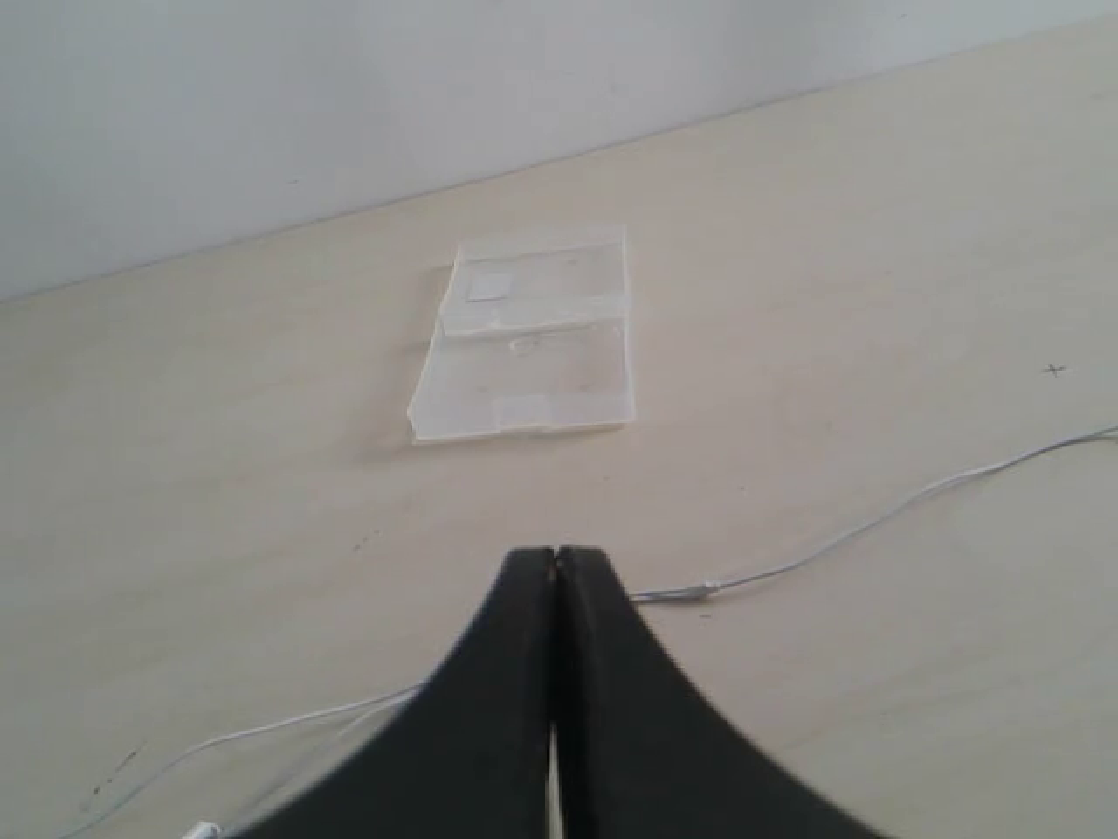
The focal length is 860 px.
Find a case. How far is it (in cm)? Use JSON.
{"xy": [526, 334], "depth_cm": 48.7}
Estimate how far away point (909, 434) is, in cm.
37.1
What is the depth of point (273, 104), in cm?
60.0
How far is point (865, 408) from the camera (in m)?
0.390
